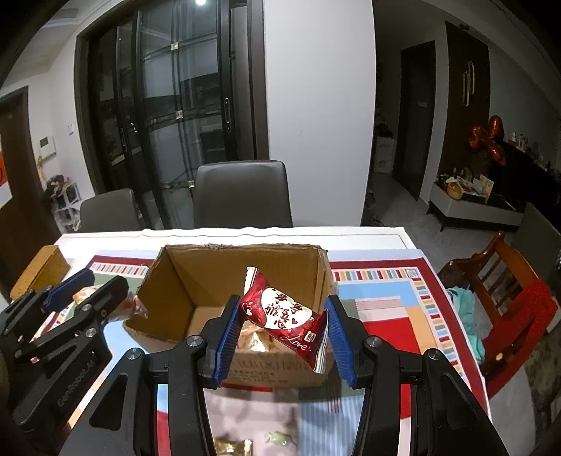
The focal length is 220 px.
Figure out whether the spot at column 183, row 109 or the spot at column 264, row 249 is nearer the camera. the spot at column 264, row 249
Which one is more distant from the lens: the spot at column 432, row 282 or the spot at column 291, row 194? the spot at column 291, row 194
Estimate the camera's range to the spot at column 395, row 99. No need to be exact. 242 cm
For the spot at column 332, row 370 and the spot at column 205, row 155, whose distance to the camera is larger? the spot at column 205, row 155
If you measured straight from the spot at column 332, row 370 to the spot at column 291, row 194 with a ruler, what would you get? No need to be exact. 113 cm
